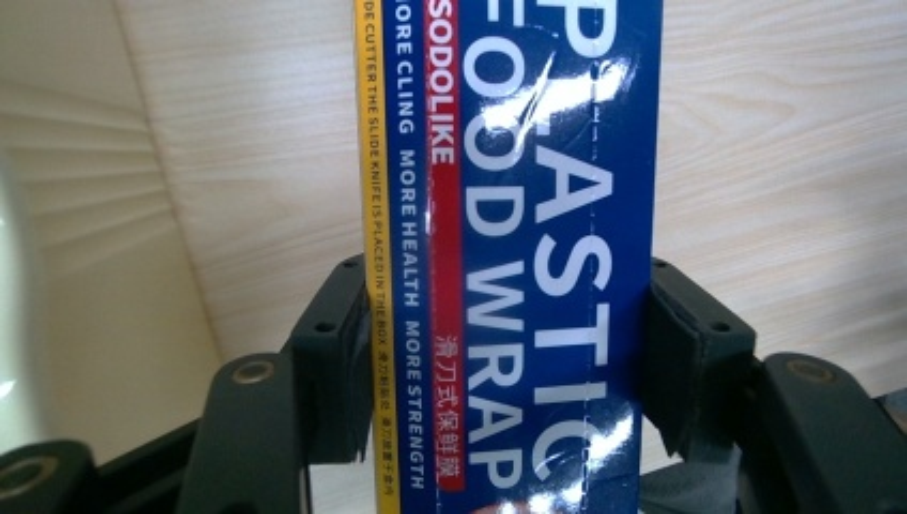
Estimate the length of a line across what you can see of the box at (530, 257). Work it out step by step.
Physical span ≈ 5.2 cm
Opposite edges: (366, 257), (649, 257)
Span in the image = 649 - 366 = 283 px
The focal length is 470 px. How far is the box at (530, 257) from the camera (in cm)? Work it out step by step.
Depth = focal length * physical span / span in the image = 470 * 5.2 / 283 = 8.6 cm
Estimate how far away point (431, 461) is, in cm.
8.7
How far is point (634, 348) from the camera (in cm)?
8.8
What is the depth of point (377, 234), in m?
0.082
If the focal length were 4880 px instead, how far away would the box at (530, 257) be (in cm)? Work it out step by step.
Depth = focal length * physical span / span in the image = 4880 * 5.2 / 283 = 89.7 cm
